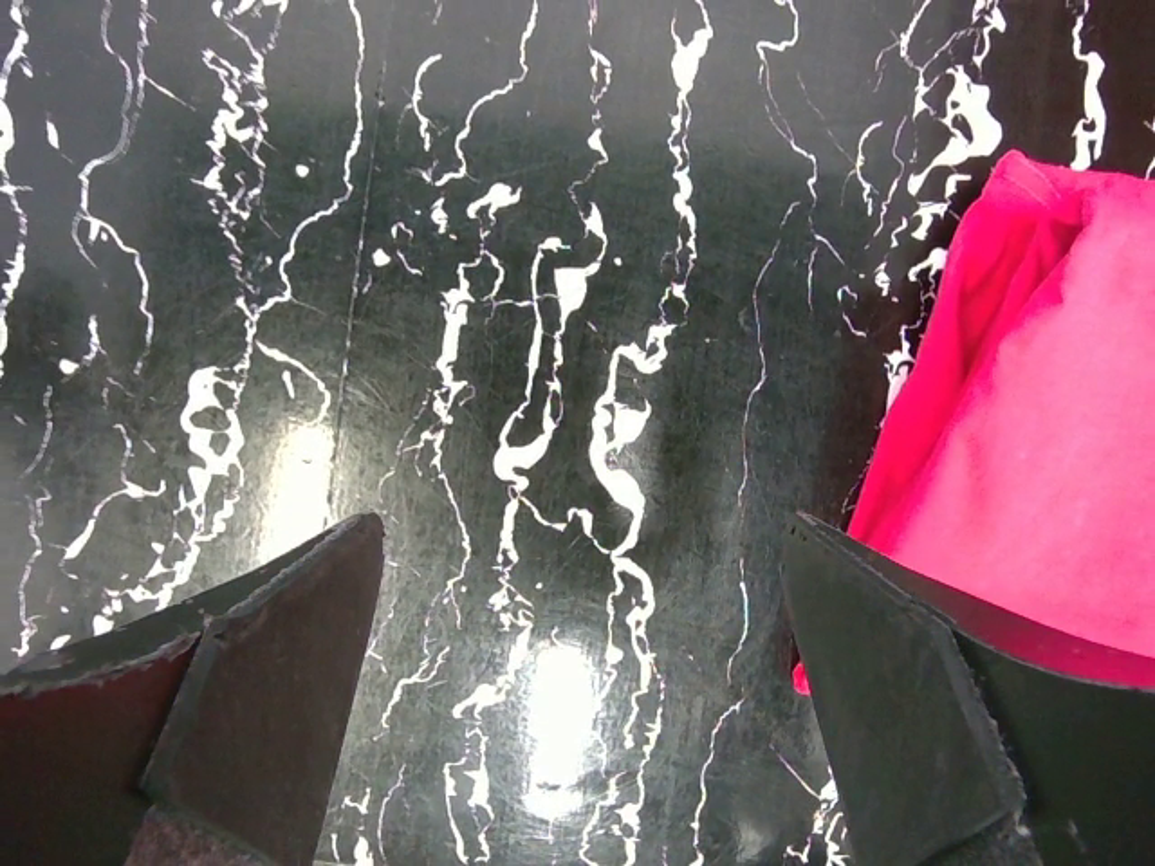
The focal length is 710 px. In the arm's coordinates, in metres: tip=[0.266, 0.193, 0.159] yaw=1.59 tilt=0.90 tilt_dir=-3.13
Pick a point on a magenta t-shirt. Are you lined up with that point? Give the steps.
Magenta t-shirt: pixel (1047, 451)
Going straight down, the gripper lands at: (578, 497)
Gap right in the image ≈ 0.161 m
Gap up in the image ≈ 0.016 m
Image right, in the arm's axes = (cos(yaw), sin(yaw)) = (cos(1.59), sin(1.59)) = (-0.019, 1.000)
Image up, in the arm's axes = (-sin(yaw), cos(yaw)) = (-1.000, -0.019)
Move = gap right × image right + gap up × image up = 0.161 × (-0.019, 1.000) + 0.016 × (-1.000, -0.019) = (-0.019, 0.161) m
New position = tip + move = (0.266, 0.193) + (-0.019, 0.161) = (0.247, 0.354) m
Distance to move = √((-0.019)² + 0.161²) = 0.162 m
Lined up (within 0.02 m)? 0.162 ≥ 0.02, so no
